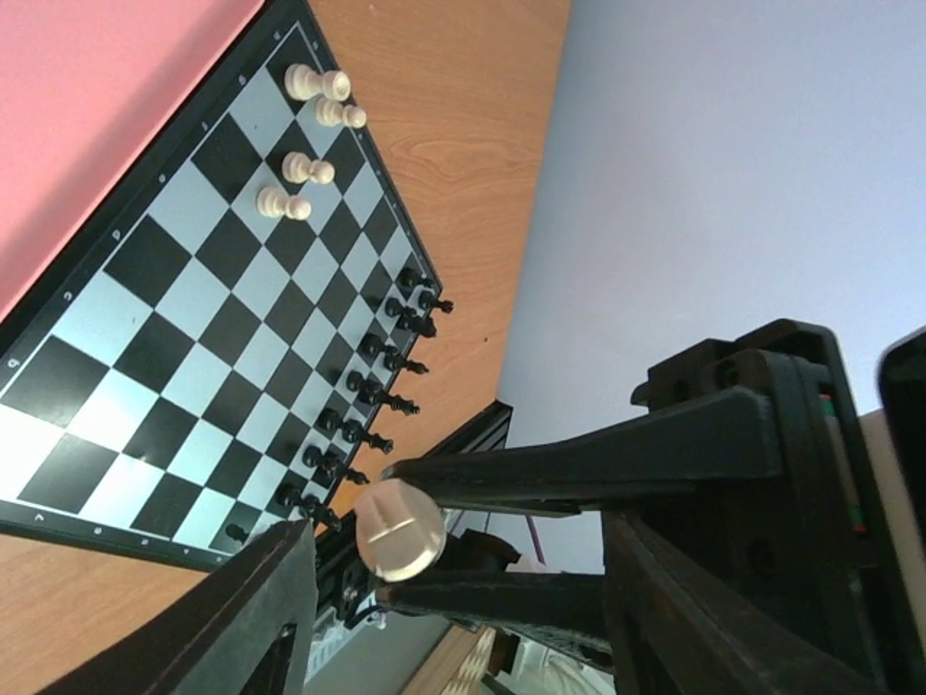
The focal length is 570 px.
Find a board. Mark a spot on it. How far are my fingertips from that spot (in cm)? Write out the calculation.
Where the fingertips would meet: pixel (461, 554), depth ≈ 9.5 cm
Board: pixel (178, 354), depth ≈ 28.1 cm
Ahead = object depth - fingertip depth = 28.1 - 9.5 = 18.6 cm
Right of the fingertips ≈ -14.0 cm
Down from the fingertips ≈ -3.3 cm
Distance = √(ahead² + right² + down²) = √(18.6² + (-14.0)² + (-3.3)²) = 23.5 cm
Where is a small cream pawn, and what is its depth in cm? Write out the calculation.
Pixel: (300, 170)
Opposite edges: (282, 167), (333, 167)
Apparent size = 333 - 282 = 51 px
Actual size ≈ 2.9 cm
Distance = focal length × actual size / apparent size = 570 × 2.9 / 51 = 32.4 cm
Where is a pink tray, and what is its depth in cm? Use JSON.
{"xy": [97, 73], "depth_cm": 22.3}
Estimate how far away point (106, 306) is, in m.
0.240
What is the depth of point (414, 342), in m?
0.501
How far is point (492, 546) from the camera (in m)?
0.541
